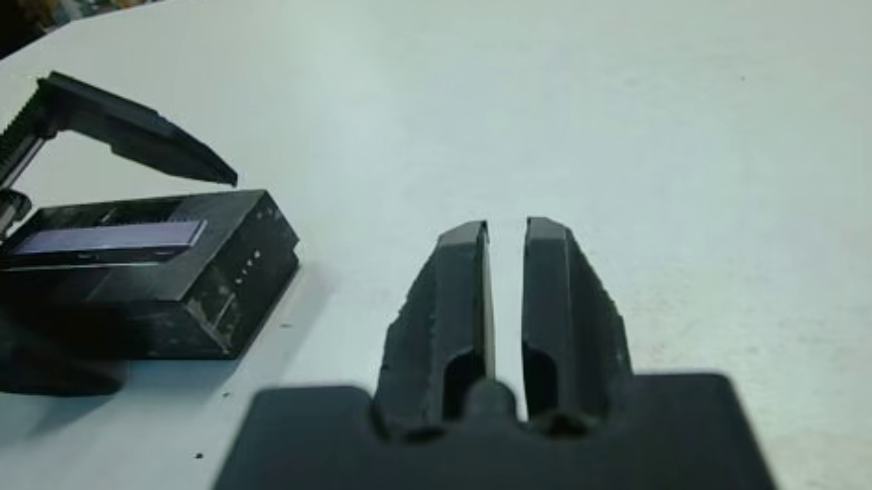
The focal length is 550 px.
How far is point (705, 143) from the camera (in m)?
0.212
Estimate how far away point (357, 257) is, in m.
0.211
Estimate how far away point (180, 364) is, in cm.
18.7
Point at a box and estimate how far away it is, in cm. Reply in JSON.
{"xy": [171, 292], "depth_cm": 16.7}
